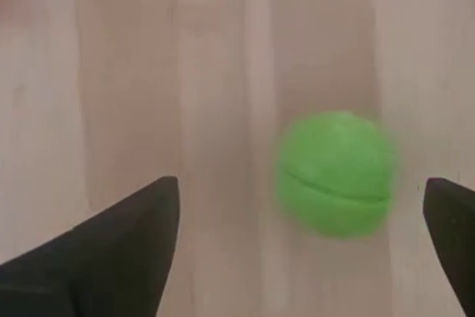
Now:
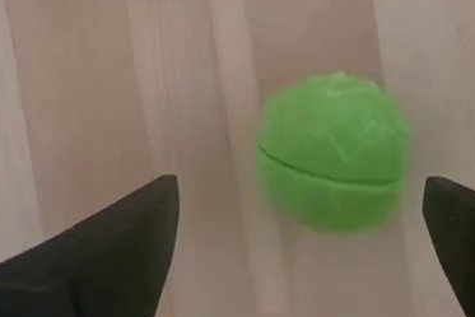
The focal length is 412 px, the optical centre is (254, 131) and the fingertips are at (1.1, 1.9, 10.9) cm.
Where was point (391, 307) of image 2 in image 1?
[376, 306]
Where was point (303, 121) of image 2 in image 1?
[315, 147]
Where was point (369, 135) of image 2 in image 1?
[366, 161]
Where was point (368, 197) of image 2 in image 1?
[363, 211]
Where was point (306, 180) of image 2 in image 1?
[314, 194]
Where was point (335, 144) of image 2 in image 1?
[339, 166]
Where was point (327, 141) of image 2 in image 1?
[333, 164]
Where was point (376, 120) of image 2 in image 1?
[371, 150]
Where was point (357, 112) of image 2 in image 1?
[356, 143]
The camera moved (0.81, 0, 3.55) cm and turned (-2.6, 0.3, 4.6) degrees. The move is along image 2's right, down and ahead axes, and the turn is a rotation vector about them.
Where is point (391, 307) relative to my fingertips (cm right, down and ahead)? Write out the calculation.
Match in image 1: (376, 306)
Lens distortion: small
With the camera's turn undone = (376, 306) rotated by (2.6, -0.3, -4.6) degrees = (384, 274)
Parallax in y = 274 - 307 = -33 px
Pixels from centre = 274 - 131 = 143 px
Depth = (focal length × move down - pixels from centre × move ahead) / parallax = (412 × 0 - 143 × 3.55) / (-33) = (0 - 507.65) / (-33) = -507.65 / (-33) = 15.4 cm
Right of the camera = (x - centre x) × depth / focal length = (391 - 254) × 15.4 / 412 = 5.1 cm
Down from the camera = (y - centre y) × depth / focal length = (307 - 131) × 15.4 / 412 = 6.6 cm
Offset = (right, down, depth) - fingertips = (5.1, 6.6, 15.4) - (1.1, 1.9, 10.9) = (4.0, 4.7, 4.5) cm
If I closed now, would that point be between the fingertips? no
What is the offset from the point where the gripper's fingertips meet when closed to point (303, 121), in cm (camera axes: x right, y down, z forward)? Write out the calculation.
Match in image 1: (315, 147)
Lens distortion: small
With the camera's turn undone = (315, 147) rotated by (2.6, -0.3, -4.6) degrees = (313, 123)
Parallax in x = 313 - 303 = 10 px
Pixels from centre = 313 - 254 = 59 px
Depth = (focal length × move right - pixels from centre × move ahead) / parallax = (412 × 0.81 - 59 × 3.55) / 10 = (333.72 - 209.45) / 10 = 124.27 / 10 = 12.4 cm
Right of the camera = (x - centre x) × depth / focal length = (303 - 254) × 12.4 / 412 = 1.5 cm
Down from the camera = (y - centre y) × depth / focal length = (121 - 131) × 12.4 / 412 = -0.3 cm
Offset = (right, down, depth) - fingertips = (1.5, -0.3, 12.4) - (1.1, 1.9, 10.9) = (0.4, -2.2, 1.5) cm
If I closed now, would that point be between the fingertips? no
